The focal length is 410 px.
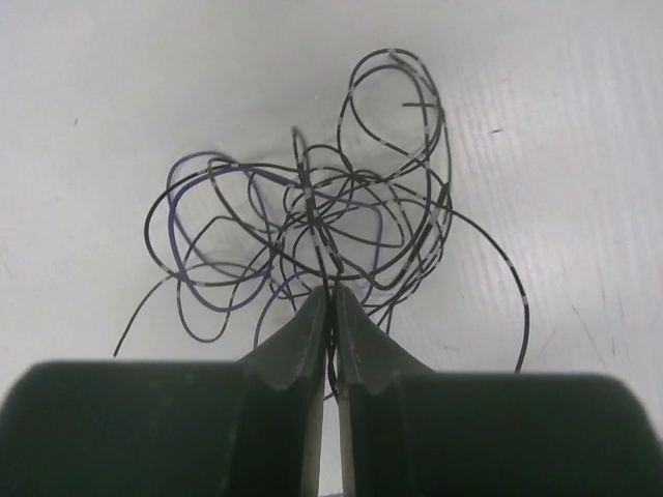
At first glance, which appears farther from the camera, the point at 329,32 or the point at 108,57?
the point at 108,57

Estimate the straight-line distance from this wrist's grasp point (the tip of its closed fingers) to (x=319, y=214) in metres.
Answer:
0.071

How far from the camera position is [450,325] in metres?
0.215

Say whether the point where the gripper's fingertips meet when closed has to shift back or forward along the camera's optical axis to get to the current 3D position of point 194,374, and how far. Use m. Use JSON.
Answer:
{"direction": "back", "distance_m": 0.115}

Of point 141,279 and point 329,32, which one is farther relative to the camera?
point 141,279

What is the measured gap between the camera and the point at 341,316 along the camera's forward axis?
4.45 inches

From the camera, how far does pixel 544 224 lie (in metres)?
0.195

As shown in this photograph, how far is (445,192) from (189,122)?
138mm

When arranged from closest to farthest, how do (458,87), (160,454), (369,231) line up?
(160,454)
(458,87)
(369,231)

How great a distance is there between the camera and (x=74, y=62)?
0.721 feet

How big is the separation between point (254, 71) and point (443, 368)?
18.4 cm

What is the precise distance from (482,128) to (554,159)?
37 mm

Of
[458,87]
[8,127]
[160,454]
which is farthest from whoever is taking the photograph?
[8,127]

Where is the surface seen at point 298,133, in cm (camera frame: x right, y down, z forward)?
(-1.8, -5.7, 20.4)

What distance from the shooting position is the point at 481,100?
18.7 cm

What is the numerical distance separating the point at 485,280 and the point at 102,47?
23.6cm

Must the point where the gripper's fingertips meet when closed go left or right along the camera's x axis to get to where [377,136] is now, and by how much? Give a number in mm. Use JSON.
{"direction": "right", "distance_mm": 22}

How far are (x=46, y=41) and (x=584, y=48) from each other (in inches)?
10.70

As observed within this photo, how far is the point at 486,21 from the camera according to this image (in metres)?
0.180

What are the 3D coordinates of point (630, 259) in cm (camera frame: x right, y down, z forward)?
(14.2, 0.6, 19.4)

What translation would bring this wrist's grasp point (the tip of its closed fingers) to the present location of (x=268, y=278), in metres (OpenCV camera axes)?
(-0.036, 0.000, 0.076)

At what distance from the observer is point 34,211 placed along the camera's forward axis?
0.242 metres

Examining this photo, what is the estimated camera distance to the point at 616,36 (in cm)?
17.5

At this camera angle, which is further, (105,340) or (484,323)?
(105,340)

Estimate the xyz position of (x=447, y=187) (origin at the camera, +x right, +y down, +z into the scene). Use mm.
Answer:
(54, -29, 198)

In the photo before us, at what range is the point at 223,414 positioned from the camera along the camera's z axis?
0.032 metres

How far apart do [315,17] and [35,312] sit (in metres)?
0.247
